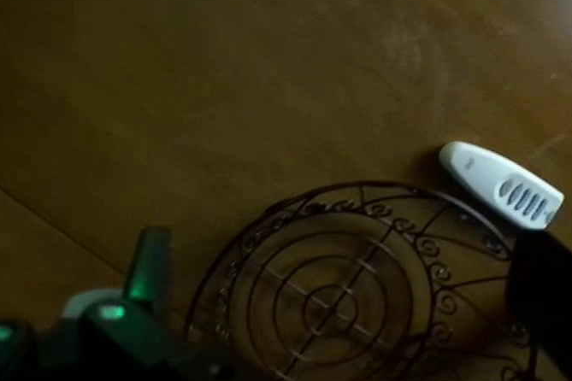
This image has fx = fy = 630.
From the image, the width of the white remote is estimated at 45 mm.
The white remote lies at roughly 595 mm from the camera.
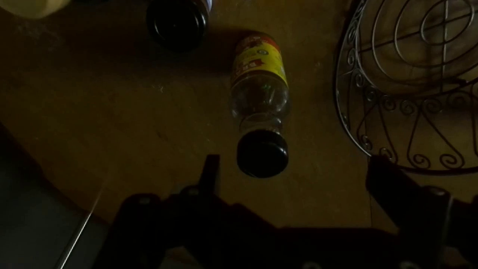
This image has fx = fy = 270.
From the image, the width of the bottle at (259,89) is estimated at 55 mm.
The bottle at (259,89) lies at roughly 248 mm from the camera.
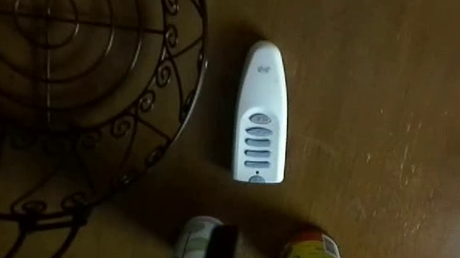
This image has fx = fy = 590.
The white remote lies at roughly 539 mm from the camera.
